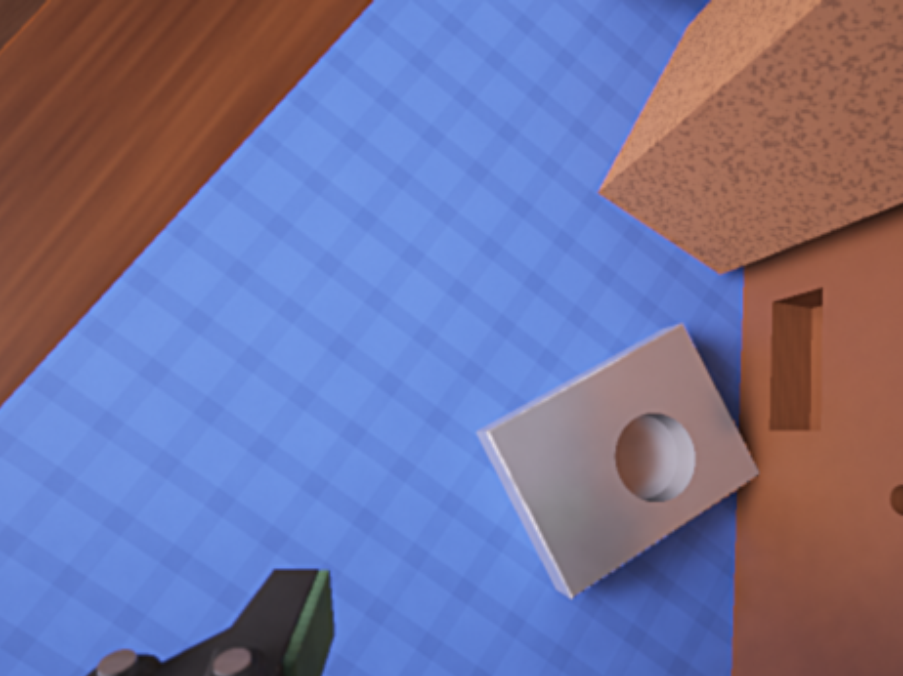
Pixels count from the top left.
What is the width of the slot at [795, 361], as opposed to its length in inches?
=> 0.8 inches
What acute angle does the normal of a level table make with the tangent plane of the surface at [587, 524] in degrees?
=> 90 deg
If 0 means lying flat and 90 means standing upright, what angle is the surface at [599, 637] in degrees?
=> 0 deg
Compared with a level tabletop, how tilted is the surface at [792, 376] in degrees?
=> 0 deg
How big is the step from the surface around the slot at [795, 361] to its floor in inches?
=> 0.6 inches
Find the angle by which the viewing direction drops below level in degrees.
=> 75 deg
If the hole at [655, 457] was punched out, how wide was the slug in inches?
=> 1.0 inches
